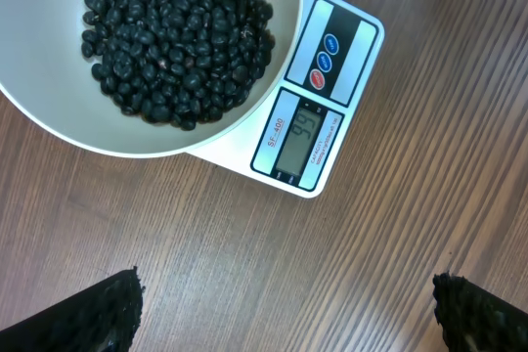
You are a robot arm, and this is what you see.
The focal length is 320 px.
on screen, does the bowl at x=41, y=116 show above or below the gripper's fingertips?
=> Above.
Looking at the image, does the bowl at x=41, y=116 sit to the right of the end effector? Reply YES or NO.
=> NO.
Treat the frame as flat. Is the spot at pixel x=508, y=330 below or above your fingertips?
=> Below.
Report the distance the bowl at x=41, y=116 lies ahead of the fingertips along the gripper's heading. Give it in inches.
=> 3 inches.
